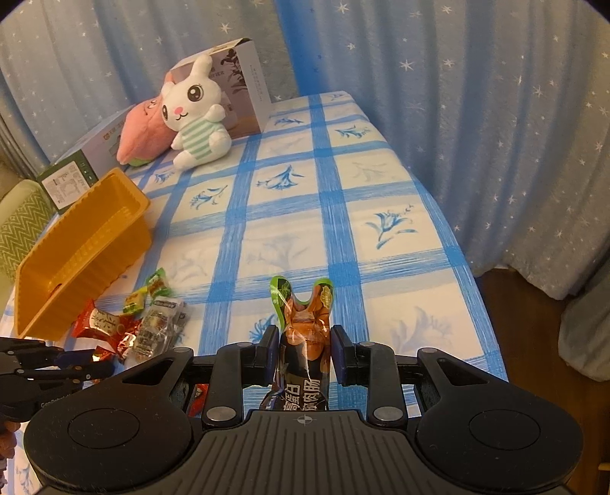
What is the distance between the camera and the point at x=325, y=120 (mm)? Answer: 483
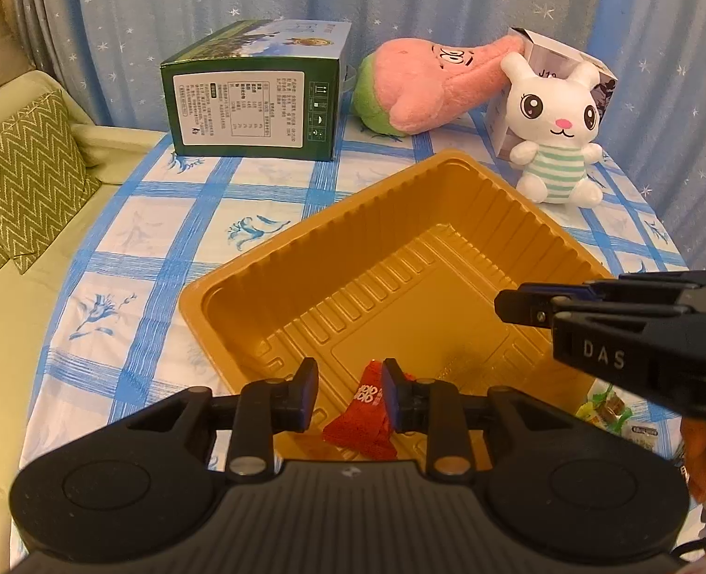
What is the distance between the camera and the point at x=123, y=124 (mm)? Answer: 867
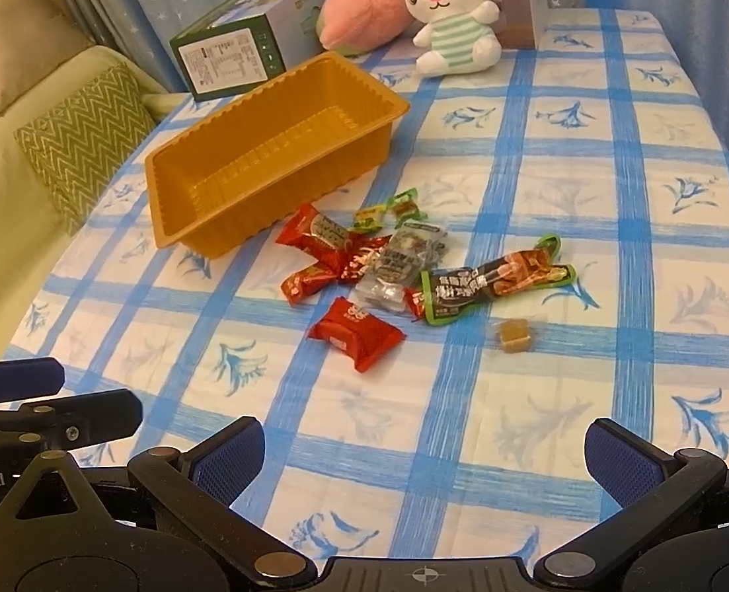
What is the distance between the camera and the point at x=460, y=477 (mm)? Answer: 286
